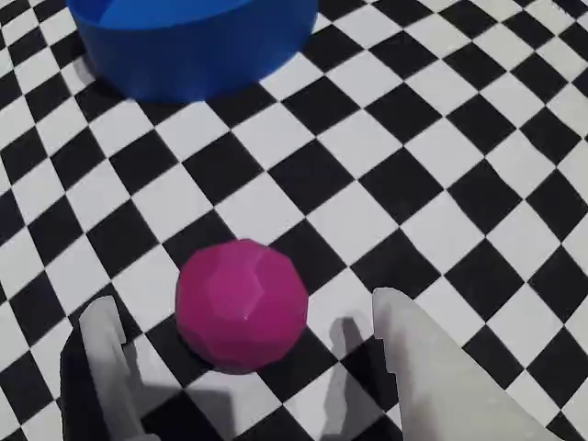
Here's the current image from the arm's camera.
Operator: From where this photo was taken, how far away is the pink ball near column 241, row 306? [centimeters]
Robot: It's 10.8 cm away.
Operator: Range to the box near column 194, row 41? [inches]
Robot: That's 5.6 in.
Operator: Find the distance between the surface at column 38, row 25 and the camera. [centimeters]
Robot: 18.6 cm from the camera.
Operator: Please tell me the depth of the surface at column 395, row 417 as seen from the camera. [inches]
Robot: Looks like 5.1 in.
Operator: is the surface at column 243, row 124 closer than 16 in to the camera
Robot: Yes.
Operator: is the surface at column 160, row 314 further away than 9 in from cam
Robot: No.
